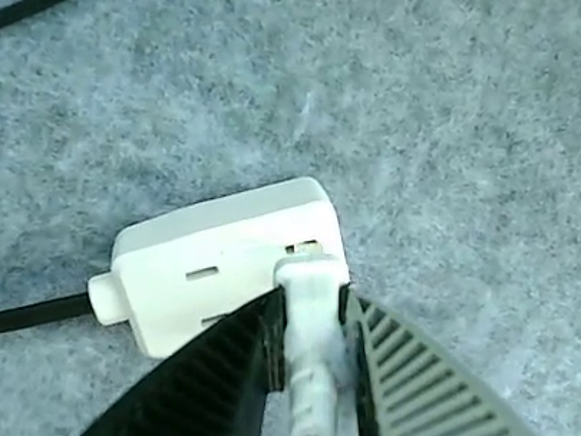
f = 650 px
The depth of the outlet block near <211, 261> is 0.14 m.
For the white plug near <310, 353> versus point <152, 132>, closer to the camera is the white plug near <310, 353>.
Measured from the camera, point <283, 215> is 0.14 m away.
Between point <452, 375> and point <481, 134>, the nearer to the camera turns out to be point <452, 375>.
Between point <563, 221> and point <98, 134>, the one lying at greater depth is point <563, 221>.
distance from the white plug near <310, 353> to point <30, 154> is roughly 0.07 m
